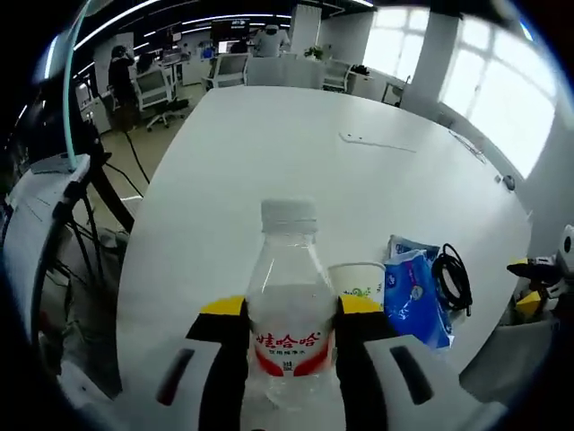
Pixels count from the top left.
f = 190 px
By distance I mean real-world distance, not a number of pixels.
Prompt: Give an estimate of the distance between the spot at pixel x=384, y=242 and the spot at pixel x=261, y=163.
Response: approximately 26 cm

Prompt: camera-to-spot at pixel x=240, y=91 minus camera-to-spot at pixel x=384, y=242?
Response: approximately 45 cm

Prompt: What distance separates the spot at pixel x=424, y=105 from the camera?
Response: approximately 204 cm

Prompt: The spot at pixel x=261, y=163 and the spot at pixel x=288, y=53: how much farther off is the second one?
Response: approximately 269 cm

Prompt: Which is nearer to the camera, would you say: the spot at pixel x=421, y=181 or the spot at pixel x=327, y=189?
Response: the spot at pixel x=327, y=189

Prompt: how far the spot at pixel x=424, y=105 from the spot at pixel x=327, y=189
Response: approximately 310 cm

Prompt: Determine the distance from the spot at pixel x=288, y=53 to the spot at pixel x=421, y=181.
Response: approximately 436 cm

